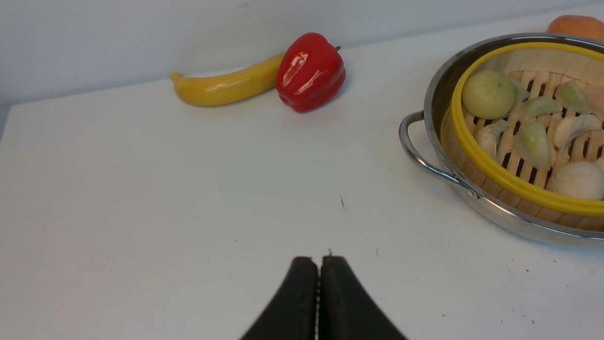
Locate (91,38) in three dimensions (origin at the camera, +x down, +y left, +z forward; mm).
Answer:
(-164, 262, 576)

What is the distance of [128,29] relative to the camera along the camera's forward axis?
0.57 m

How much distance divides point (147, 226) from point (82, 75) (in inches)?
10.28

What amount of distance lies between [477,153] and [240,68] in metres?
0.36

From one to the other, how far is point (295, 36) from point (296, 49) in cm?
9.1

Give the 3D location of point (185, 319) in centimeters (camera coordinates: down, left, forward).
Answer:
(13.7, 10.6, 41.8)

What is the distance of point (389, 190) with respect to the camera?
0.49 meters

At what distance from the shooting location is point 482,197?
0.40 m

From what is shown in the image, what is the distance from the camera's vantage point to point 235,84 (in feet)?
1.88

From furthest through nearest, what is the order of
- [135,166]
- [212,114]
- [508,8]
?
[508,8] → [212,114] → [135,166]

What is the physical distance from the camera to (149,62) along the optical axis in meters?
0.62

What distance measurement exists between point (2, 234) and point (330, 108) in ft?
1.30

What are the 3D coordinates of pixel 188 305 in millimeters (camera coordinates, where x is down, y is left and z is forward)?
(127, 106, 426)

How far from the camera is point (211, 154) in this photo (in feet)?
1.78

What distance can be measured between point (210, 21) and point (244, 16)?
0.142ft

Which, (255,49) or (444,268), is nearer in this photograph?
(444,268)

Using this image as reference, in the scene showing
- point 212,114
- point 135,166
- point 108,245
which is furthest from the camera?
point 212,114

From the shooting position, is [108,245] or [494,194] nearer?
[494,194]

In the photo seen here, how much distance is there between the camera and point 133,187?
52.0 cm

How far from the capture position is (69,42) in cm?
57.6

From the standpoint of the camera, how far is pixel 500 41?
52.5 cm

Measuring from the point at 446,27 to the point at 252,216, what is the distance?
0.41m
